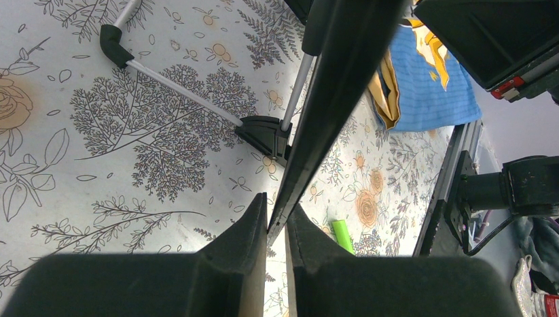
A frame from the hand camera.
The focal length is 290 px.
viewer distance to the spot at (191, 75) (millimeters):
211
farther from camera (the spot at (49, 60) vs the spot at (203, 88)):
spot at (203, 88)
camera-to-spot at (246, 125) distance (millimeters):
228
